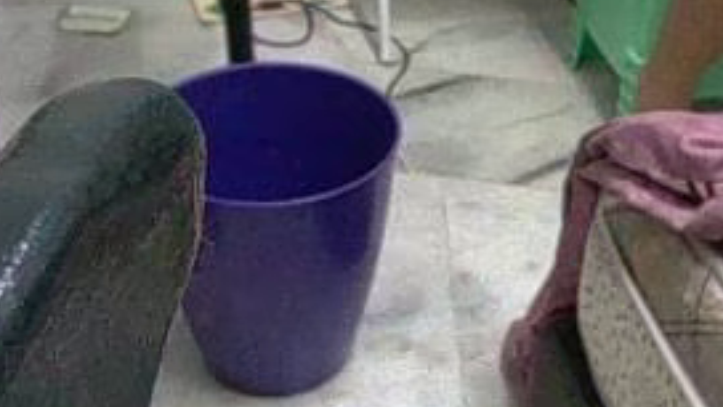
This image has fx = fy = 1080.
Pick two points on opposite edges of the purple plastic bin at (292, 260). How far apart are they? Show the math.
Physical span ≈ 34.2 cm
Endpoints: (285, 64), (297, 391)
Span in the image = √((297 − 285)² + (391 − 64)²) = 327 px
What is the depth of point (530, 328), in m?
1.042
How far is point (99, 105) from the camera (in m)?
0.088
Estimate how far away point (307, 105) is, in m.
1.162
